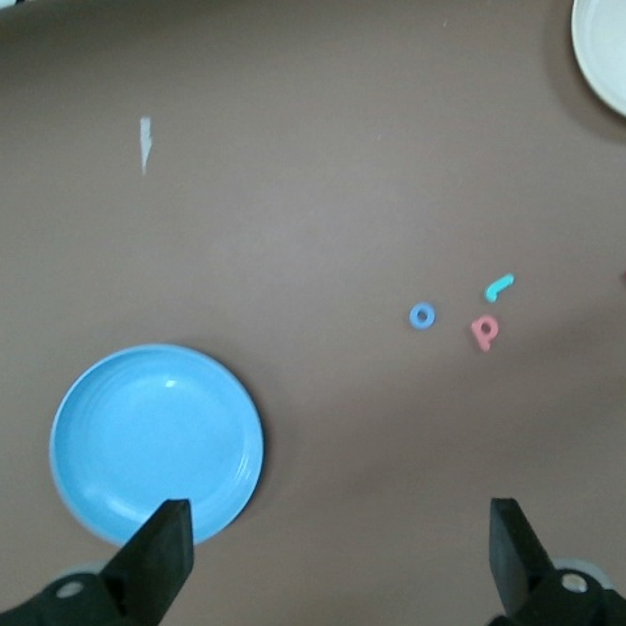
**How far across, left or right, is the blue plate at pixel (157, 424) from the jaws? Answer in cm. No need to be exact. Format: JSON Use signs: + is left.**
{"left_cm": 20}

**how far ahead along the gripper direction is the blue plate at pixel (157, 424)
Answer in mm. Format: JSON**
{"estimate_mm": 324}

